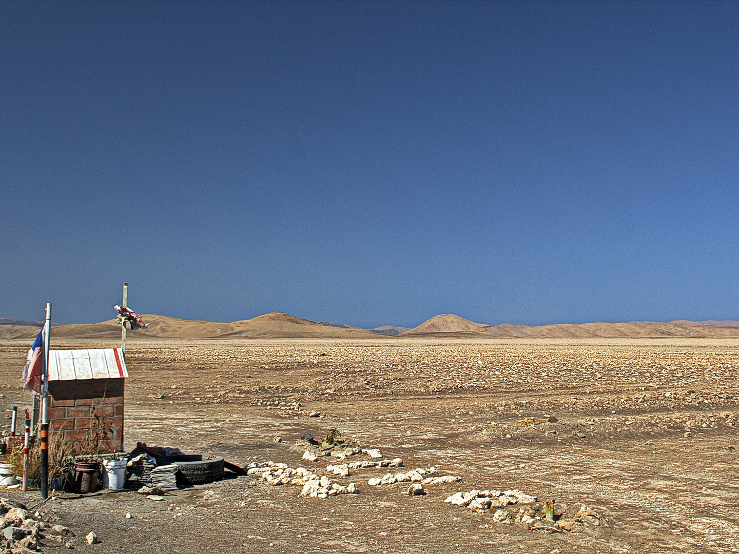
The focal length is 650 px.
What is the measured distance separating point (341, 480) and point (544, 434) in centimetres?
581

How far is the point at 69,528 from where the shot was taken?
763 cm

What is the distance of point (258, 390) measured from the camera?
24.2 metres

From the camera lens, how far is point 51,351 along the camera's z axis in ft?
36.3

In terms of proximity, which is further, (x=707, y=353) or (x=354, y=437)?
(x=707, y=353)

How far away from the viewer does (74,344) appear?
234 feet

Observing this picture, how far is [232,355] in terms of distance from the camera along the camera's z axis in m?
49.9

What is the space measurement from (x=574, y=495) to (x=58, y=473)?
7.40 m

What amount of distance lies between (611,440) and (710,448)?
6.04 ft

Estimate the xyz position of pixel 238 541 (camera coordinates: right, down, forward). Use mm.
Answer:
(-1469, 2978, 7359)

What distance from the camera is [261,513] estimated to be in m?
8.54

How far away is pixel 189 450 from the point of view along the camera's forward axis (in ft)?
42.2

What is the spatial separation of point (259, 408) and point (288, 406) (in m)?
0.85

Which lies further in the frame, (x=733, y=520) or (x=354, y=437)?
(x=354, y=437)

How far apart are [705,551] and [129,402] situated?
17851mm

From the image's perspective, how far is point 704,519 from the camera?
809 centimetres

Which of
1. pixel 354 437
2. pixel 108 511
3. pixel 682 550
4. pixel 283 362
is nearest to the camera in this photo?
pixel 682 550

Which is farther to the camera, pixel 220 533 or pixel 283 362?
pixel 283 362

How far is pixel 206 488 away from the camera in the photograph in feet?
32.1

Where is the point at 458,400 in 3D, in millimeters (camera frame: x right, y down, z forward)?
(2729, 3831, 20162)

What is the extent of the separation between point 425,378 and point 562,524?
19.7 meters

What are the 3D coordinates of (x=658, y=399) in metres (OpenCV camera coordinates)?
(8.73, 3.73, 19.75)

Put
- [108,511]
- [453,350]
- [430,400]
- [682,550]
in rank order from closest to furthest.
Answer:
[682,550], [108,511], [430,400], [453,350]
